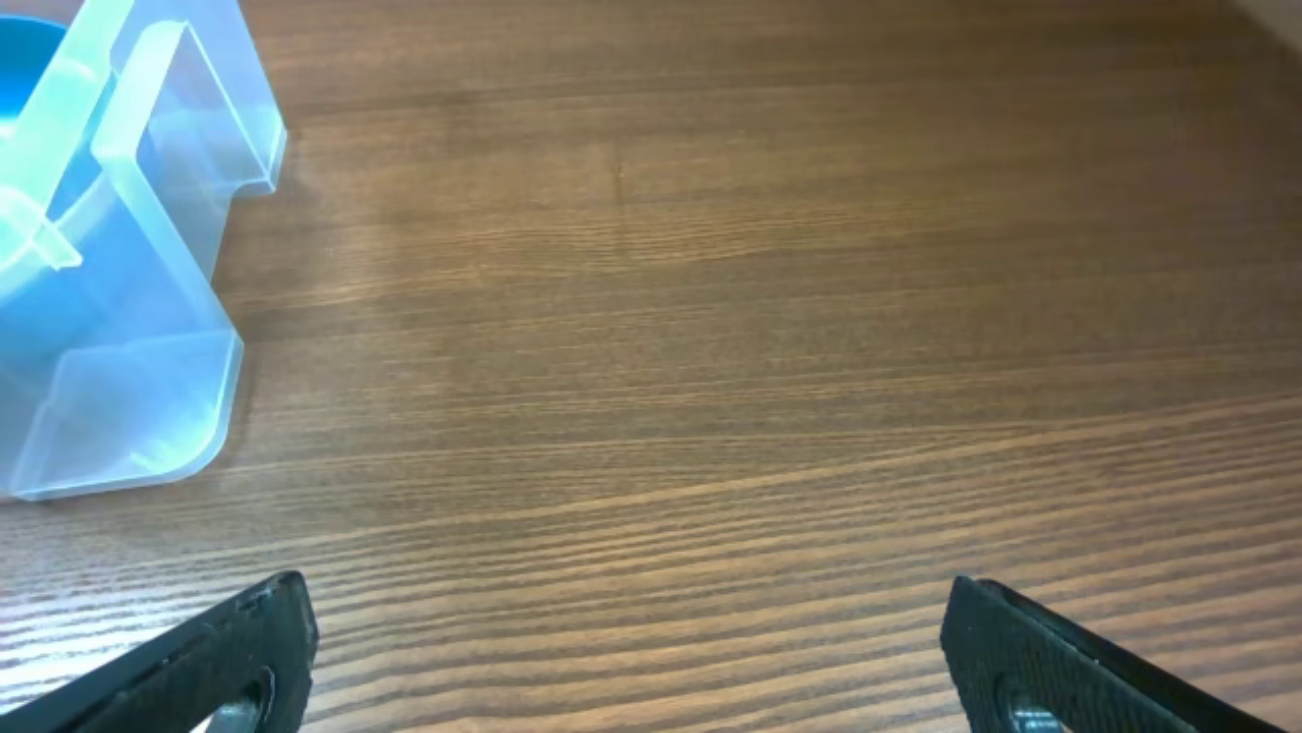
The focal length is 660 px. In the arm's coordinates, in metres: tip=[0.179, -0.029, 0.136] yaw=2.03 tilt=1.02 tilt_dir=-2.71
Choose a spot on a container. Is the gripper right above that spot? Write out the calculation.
Container: pixel (143, 129)
Spot straight below the gripper: (630, 719)
Error right in the image ≈ -0.177 m
Error up in the image ≈ 0.174 m
Image right, in the arm's axes = (cos(yaw), sin(yaw)) = (cos(2.03), sin(2.03)) = (-0.443, 0.896)
Image up, in the arm's axes = (-sin(yaw), cos(yaw)) = (-0.896, -0.443)
Move = error right × image right + error up × image up = -0.177 × (-0.443, 0.896) + 0.174 × (-0.896, -0.443) = (-0.077, -0.236) m
Target = tip + move = (0.179, -0.029) + (-0.077, -0.236) = (0.102, -0.265) m
Distance to move = √((-0.077)² + (-0.236)²) = 0.248 m
Lined up (within 0.02 m)? 0.248 ≥ 0.02, so no
